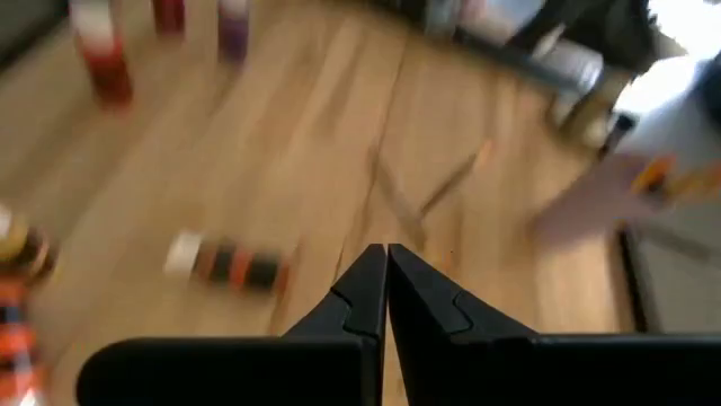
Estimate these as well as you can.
Which is nearer to the camera, would you say: point (490, 248) or point (536, 179)? Answer in JSON. -> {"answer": "point (490, 248)"}
Tell me how far it is between point (602, 55) and point (483, 148). Give it in inches. Answer in JSON. -> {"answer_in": 7.7}
Quick check: how far is point (490, 248) from point (536, 179) (inches)? Answer in JSON. -> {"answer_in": 6.0}
From the camera, how far is point (483, 148) (inches)? Answer in JSON. -> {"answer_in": 20.0}
Need to know how much deeper point (313, 88) is than point (714, 177). Give it in inches. Answer in JSON. -> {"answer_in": 5.3}
which one is more distant point (602, 55) or point (596, 255)
Answer in JSON. -> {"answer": "point (596, 255)"}
